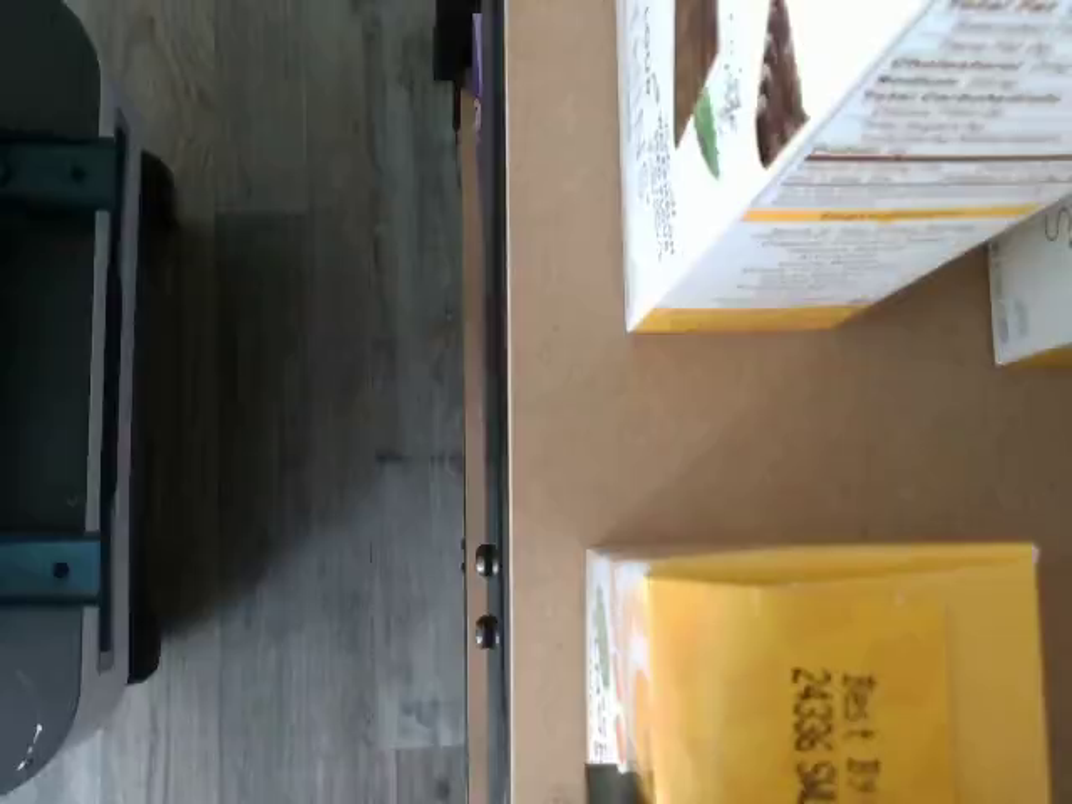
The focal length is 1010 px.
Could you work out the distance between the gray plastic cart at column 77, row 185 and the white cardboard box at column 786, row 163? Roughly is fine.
Just about 577 mm.
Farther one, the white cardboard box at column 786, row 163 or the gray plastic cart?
It's the gray plastic cart.
